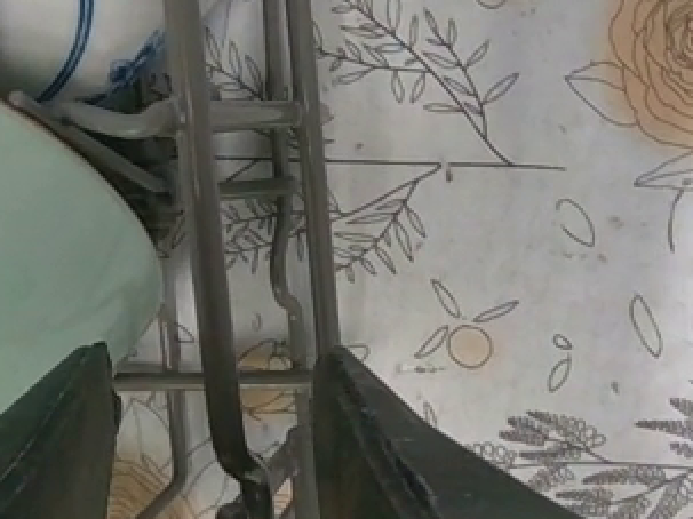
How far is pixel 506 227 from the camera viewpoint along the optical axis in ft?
0.688

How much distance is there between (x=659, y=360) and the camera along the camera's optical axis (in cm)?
20.8

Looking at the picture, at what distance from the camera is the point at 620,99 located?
202 millimetres

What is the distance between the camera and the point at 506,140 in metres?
0.207

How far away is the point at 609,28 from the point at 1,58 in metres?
0.117

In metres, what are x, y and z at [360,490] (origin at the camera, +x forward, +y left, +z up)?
(0.098, -0.001, -0.023)

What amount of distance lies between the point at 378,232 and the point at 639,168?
5.3cm

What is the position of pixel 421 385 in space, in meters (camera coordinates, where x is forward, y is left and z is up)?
(0.218, -0.015, -0.027)

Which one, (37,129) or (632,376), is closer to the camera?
(37,129)

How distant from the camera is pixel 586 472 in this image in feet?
0.701

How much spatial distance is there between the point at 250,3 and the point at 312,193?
4.4 cm

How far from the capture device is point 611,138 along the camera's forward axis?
8.00 inches

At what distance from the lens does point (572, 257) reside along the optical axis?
8.19 inches

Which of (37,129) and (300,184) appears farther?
(300,184)

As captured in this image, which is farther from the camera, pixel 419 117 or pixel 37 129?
pixel 419 117

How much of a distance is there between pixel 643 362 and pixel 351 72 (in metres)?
0.084

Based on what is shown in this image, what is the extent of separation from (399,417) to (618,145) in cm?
11.0

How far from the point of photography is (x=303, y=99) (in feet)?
0.673

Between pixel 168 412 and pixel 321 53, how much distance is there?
0.298 feet

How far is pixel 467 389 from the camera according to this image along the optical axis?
216 millimetres

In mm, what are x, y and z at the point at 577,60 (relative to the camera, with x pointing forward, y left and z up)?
(202, -45, 39)
